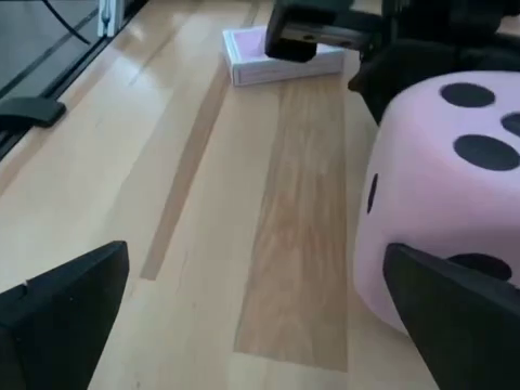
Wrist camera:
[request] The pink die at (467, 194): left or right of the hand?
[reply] right
